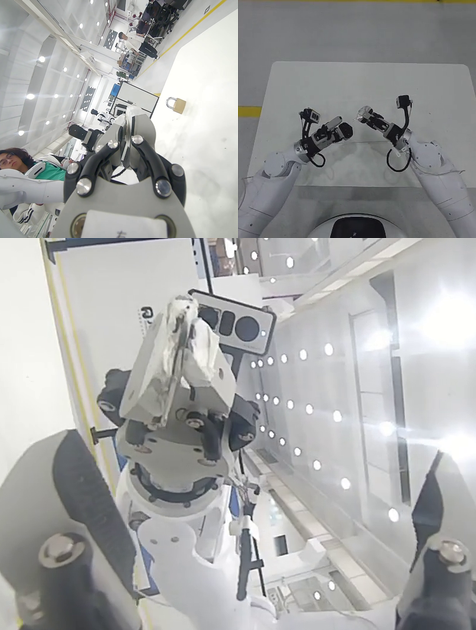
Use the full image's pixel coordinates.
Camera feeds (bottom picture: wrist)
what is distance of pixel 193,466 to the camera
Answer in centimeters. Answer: 22.7 cm.
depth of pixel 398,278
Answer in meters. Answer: 4.874 m.
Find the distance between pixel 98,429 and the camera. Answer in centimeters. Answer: 319.7 cm.
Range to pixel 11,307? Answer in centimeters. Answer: 48.8 cm.
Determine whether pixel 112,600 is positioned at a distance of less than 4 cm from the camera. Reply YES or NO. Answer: NO.
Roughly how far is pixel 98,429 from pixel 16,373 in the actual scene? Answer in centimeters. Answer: 286.7 cm.
